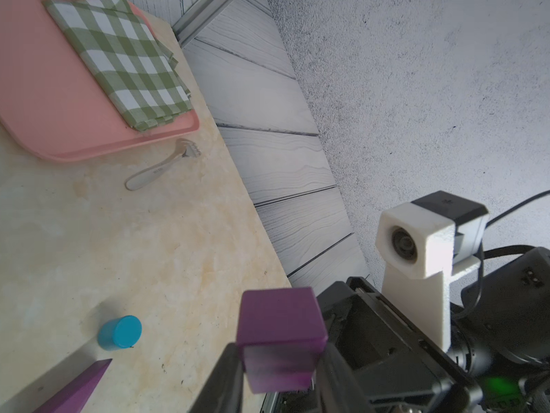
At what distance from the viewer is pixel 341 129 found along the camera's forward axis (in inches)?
22.54

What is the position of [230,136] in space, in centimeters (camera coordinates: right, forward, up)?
(-11.6, 61.5, 17.0)

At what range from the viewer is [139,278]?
0.287 m

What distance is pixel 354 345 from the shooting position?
0.161 metres

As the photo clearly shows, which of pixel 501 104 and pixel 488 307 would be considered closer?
pixel 488 307

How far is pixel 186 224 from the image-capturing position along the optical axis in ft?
1.266

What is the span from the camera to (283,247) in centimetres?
68.7

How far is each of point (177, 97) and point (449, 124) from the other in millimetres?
566

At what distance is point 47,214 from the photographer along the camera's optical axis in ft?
0.747

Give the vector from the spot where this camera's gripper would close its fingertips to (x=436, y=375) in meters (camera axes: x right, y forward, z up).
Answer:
(0.085, 0.025, -0.027)

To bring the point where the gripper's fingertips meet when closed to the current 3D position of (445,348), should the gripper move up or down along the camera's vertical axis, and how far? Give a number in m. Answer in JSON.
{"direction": "down", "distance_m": 0.024}

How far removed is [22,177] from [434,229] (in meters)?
0.337

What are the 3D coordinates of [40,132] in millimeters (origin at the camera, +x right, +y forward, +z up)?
(-245, 243, 71)

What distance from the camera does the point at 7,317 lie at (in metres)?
0.182

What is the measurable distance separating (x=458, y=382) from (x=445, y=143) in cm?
54.4

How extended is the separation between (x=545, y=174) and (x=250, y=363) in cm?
71.5

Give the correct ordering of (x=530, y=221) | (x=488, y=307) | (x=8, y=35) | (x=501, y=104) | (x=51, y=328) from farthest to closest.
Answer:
1. (x=530, y=221)
2. (x=501, y=104)
3. (x=8, y=35)
4. (x=51, y=328)
5. (x=488, y=307)

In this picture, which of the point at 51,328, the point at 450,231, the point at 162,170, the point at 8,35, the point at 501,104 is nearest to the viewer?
the point at 450,231

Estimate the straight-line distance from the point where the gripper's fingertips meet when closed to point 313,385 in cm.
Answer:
7.3

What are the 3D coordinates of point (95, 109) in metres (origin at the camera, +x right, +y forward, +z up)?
(-0.233, 0.305, 0.116)

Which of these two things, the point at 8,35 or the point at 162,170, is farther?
the point at 162,170

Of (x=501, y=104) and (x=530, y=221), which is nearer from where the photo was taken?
(x=501, y=104)

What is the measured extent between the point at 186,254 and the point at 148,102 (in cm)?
23.2

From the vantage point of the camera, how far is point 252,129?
23.68 inches

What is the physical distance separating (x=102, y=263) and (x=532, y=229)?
83.9cm

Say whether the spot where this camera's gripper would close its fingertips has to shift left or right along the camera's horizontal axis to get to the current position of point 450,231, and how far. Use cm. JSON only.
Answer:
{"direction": "right", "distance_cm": 8.0}

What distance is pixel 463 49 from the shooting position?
0.474 metres
